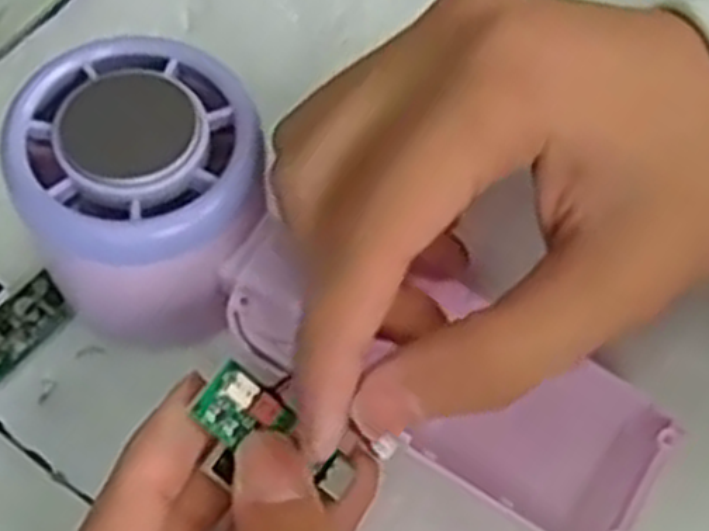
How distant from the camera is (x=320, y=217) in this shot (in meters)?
0.225

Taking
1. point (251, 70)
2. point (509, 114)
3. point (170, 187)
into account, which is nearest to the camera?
point (509, 114)

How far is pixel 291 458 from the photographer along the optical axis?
0.787 feet

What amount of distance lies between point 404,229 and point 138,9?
0.148 metres

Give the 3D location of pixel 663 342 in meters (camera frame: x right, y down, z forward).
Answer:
(0.081, 0.020, 0.287)

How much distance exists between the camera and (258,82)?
0.320 metres

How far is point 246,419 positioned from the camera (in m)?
0.240

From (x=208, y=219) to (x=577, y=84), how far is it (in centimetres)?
8.6

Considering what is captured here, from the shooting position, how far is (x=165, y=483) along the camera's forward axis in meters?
0.232

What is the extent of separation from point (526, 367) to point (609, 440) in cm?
4.9

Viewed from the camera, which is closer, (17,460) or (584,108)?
(584,108)

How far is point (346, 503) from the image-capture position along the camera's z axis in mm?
251

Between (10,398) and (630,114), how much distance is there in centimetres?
16.9

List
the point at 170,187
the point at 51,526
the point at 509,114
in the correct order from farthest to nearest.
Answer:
the point at 51,526
the point at 170,187
the point at 509,114

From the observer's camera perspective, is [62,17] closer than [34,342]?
No

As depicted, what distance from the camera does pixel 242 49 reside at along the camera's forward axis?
0.327 m

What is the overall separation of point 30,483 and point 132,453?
0.201 ft

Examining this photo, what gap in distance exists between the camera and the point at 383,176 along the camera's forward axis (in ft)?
0.723

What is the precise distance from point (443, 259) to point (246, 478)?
66mm

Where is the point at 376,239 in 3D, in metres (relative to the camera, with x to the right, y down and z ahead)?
(0.004, -0.005, 0.222)

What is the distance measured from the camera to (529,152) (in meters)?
0.219

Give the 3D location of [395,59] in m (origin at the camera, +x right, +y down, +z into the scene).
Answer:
(0.009, -0.042, 0.228)

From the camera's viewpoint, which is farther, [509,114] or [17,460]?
[17,460]
